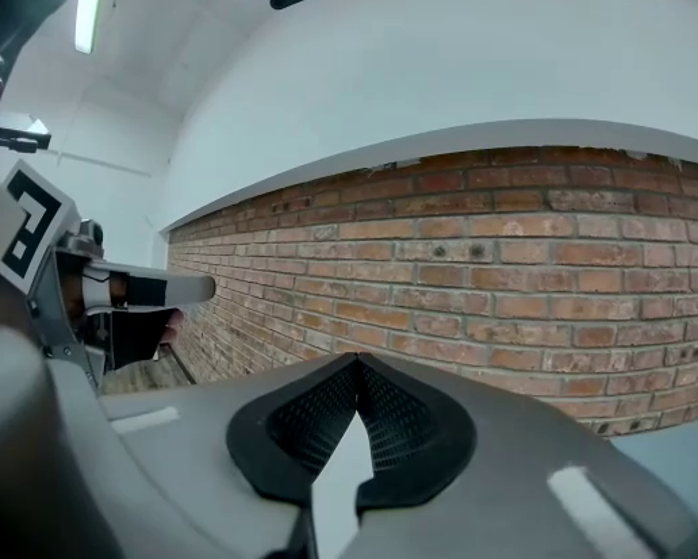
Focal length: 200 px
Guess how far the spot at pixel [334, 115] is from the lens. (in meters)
Close to 0.430 meters.

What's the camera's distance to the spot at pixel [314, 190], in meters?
It's about 0.652 meters away.

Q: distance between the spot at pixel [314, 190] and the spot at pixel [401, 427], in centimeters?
I get 69.9 centimeters.

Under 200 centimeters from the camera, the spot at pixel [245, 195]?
yes

